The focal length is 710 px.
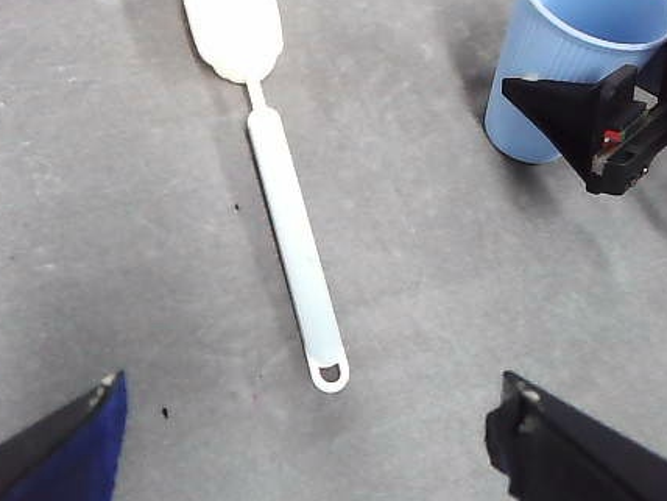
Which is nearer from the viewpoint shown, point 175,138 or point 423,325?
point 423,325

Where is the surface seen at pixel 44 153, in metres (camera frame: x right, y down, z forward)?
(-0.158, -0.053, 0.385)

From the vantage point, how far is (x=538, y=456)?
0.374 ft

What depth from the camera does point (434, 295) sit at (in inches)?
15.45

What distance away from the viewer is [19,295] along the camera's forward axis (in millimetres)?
342

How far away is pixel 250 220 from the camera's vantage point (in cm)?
39.2

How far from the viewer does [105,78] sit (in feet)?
1.376

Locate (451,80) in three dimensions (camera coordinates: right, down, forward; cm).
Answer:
(7.9, -11.5, 48.1)

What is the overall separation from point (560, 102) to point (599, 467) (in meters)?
0.313

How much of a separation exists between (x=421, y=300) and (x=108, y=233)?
0.172 meters

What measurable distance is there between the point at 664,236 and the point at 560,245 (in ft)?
0.245

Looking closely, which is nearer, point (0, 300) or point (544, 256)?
point (0, 300)

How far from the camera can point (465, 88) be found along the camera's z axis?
1.576 ft

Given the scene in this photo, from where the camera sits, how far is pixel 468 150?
45.2cm

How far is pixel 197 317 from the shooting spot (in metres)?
0.356

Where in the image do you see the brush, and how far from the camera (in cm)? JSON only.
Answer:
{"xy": [287, 208], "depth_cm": 38.1}

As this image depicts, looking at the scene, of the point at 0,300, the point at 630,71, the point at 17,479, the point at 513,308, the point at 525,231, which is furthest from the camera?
the point at 525,231

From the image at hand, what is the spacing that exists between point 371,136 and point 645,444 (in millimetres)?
231
